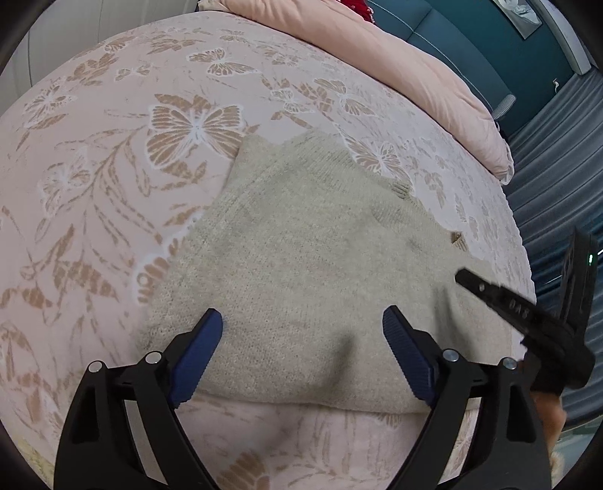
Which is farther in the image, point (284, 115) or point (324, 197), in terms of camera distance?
point (284, 115)

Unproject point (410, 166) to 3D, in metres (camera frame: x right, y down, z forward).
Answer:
(0.209, -0.150, 0.389)

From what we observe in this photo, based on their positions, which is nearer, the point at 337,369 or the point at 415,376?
the point at 415,376

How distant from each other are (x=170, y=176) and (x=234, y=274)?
0.378 feet

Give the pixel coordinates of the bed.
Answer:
(94,170)

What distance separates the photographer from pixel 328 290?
158 mm

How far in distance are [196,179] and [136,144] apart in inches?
3.11

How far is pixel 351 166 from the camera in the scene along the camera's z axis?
23.9 cm

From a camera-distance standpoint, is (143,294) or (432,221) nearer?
(143,294)

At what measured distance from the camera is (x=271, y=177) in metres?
0.175

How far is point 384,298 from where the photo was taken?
0.180m

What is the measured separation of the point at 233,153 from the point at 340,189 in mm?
113

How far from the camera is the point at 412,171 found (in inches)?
15.15

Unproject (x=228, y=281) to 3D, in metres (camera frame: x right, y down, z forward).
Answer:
(-0.041, 0.021, 0.129)

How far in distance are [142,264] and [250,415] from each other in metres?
0.129

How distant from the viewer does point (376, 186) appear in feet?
0.821

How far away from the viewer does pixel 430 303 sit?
0.687 ft

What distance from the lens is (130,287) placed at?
126mm
